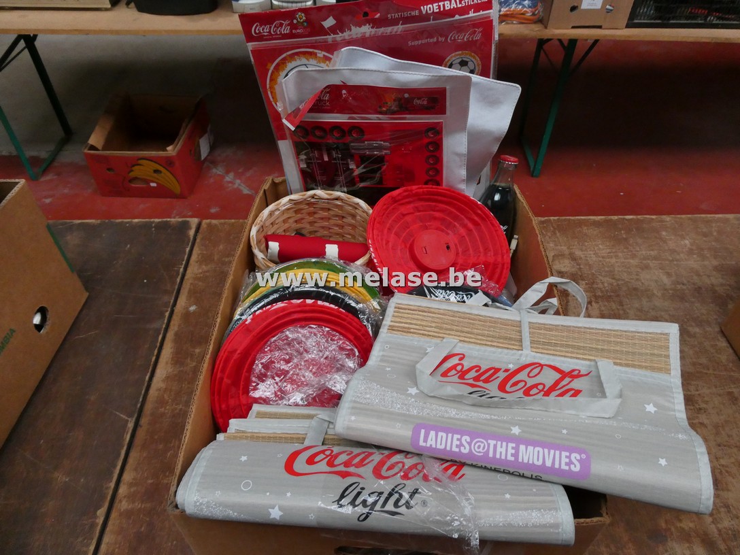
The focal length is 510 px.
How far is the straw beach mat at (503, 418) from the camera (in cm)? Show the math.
Endpoints: (340, 399), (712, 478)
Actual size: about 43.5 cm
Apparent size = sqrt((712 - 340)^2 + (478 - 399)^2) = 380 px
Depth = focal length * actual size / apparent size = 510 * 43.5 / 380 = 58.4 cm
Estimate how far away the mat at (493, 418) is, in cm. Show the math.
Endpoints: (340, 399), (713, 478)
Actual size: about 43.5 cm
Apparent size = sqrt((713 - 340)^2 + (478 - 399)^2) = 381 px
Depth = focal length * actual size / apparent size = 510 * 43.5 / 381 = 58.2 cm
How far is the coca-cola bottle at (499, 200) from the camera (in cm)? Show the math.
Endpoints: (513, 156), (509, 245)
Actual size: about 14.6 cm
Apparent size = sqrt((513 - 509)^2 + (245 - 156)^2) = 89 px
Depth = focal length * actual size / apparent size = 510 * 14.6 / 89 = 83.7 cm
